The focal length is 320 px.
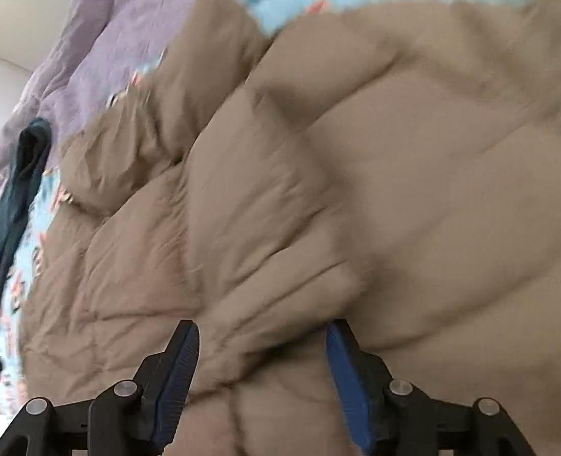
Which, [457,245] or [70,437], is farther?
[457,245]

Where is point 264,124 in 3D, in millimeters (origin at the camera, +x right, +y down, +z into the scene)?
(-7, -47, 138)

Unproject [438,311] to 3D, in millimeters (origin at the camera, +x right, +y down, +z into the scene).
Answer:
(61, 31, 107)

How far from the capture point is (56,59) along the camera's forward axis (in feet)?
1.754

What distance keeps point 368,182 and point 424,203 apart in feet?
0.087

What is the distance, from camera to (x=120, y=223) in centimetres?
18.6

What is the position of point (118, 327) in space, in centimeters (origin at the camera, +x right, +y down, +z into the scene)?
(-9.9, 6.0, 16.9)

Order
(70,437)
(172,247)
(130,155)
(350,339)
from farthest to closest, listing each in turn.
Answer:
1. (130,155)
2. (172,247)
3. (350,339)
4. (70,437)

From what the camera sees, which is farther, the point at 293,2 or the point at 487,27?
the point at 293,2

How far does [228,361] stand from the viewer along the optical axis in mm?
129

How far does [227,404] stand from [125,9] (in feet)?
2.535

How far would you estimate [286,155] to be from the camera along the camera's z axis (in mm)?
130

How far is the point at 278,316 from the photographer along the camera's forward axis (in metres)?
0.116

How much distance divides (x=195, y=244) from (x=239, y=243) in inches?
1.19

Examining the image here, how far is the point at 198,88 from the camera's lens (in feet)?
0.619

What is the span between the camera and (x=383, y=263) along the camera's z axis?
0.121 metres

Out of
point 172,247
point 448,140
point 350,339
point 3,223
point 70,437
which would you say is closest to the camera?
point 70,437

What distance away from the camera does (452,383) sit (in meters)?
0.094

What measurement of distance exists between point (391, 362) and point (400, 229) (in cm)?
5.3

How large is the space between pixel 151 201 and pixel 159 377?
125mm

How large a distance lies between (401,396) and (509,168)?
10.2cm

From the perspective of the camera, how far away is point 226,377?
0.432ft

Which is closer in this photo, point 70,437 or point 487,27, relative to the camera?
point 70,437
